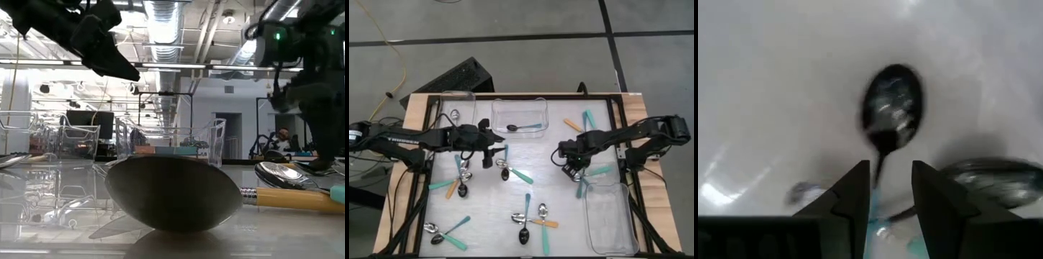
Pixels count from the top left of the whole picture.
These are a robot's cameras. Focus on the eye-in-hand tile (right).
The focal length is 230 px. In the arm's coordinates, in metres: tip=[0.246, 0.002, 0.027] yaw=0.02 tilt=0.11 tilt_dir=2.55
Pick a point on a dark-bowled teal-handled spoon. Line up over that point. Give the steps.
Dark-bowled teal-handled spoon: at (890, 108)
Going straight down, the gripper lands at: (890, 154)
Offset right in the picture ≈ 0.000 m
Offset up in the picture ≈ 0.026 m
Picture right, in the arm's axes = (cos(yaw), sin(yaw)) = (cos(0.02), sin(0.02)) = (1.000, 0.020)
Picture up, in the arm's axes = (-sin(yaw), cos(yaw)) = (-0.020, 1.000)
Move = offset right · picture right + offset up · picture up = 0.000 · (1.000, 0.020) + 0.026 · (-0.020, 1.000) = (-0.001, 0.026) m
New position = tip + move = (0.246, 0.002) + (-0.001, 0.026) = (0.245, 0.028) m
Length of the move = √((-0.001)² + 0.026²) = 0.026 m
Lined up before the move (within 0.02 m)? 0.026 ≥ 0.02, so no
